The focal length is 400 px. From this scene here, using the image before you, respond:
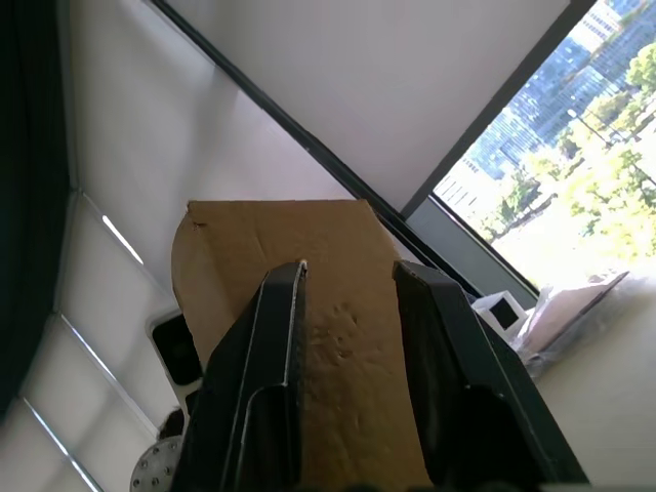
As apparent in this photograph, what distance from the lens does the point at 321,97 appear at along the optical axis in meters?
0.835

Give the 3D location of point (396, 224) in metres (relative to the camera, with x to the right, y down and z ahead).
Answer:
(0.152, -0.041, 0.885)

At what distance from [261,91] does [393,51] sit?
0.319 metres

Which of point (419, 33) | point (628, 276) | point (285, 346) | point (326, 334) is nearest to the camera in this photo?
point (285, 346)

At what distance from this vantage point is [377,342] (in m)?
0.112

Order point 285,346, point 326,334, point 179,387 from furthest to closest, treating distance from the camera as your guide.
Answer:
point 179,387 → point 326,334 → point 285,346

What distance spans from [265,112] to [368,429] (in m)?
0.906

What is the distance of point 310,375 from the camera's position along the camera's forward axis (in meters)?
0.099

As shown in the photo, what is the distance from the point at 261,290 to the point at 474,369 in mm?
41

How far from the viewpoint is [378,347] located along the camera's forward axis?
111mm

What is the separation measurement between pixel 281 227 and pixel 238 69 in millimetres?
899

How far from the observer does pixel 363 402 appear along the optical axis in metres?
0.097

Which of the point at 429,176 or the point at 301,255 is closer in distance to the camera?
the point at 301,255

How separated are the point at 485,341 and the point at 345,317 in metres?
0.051

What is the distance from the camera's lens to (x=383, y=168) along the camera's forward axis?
83.3cm

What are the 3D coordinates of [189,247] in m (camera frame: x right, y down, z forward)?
(-0.041, 0.001, 0.117)

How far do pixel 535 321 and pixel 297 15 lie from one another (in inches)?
27.61

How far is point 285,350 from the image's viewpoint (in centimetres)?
6.6

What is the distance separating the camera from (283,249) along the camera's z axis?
4.67 inches

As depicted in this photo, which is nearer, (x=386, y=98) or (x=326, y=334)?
(x=326, y=334)

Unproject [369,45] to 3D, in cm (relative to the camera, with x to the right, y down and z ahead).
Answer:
(7.9, -37.3, 74.6)

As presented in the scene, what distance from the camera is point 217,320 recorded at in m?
0.105

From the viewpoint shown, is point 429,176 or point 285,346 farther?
point 429,176
